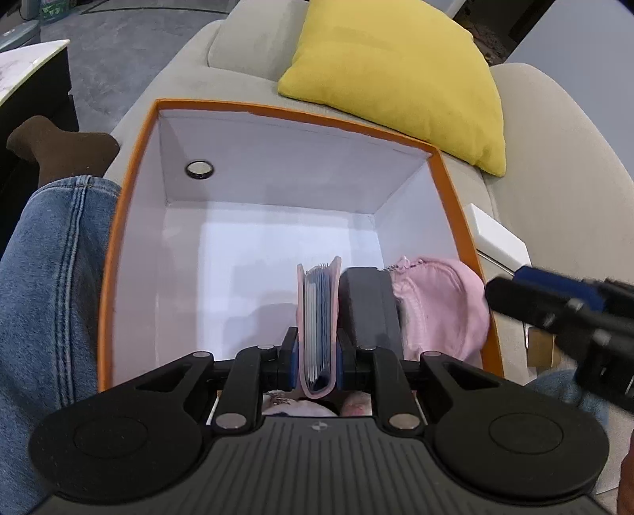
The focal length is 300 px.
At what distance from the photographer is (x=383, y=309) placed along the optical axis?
7.67 inches

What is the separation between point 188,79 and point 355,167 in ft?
1.102

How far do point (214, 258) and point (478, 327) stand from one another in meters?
0.213

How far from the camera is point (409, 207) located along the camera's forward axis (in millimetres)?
258

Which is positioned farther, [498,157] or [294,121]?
[498,157]

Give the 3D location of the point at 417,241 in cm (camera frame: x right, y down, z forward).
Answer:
(8.6, -2.7, 25.1)

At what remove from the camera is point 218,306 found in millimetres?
228

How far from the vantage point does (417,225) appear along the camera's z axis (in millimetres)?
250

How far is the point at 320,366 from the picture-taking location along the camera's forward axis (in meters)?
0.135

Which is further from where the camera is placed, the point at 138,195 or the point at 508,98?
the point at 508,98

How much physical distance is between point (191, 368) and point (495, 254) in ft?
1.377

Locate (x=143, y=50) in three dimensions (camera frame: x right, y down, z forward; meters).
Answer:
(-0.832, -1.038, 0.889)

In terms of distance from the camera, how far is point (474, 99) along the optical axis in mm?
408

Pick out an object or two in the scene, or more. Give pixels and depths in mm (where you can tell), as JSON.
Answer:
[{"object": "grey case", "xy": [371, 309], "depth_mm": 194}, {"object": "jeans-clad leg", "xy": [47, 277]}, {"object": "pink pouch", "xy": [440, 301], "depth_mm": 190}, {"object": "pink card holder", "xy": [319, 316], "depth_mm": 148}]

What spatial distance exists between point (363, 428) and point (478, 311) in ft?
0.481

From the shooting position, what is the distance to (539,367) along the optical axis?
0.329m

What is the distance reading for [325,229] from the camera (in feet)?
0.960
